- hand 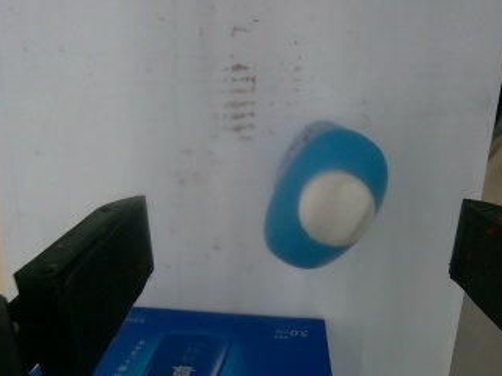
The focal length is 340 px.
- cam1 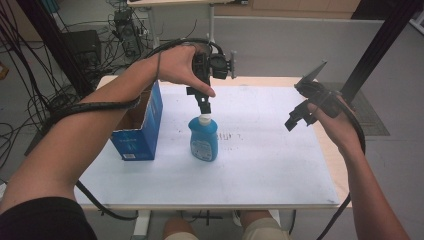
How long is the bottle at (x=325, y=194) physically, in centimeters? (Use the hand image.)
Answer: Approx. 7.9 centimeters.
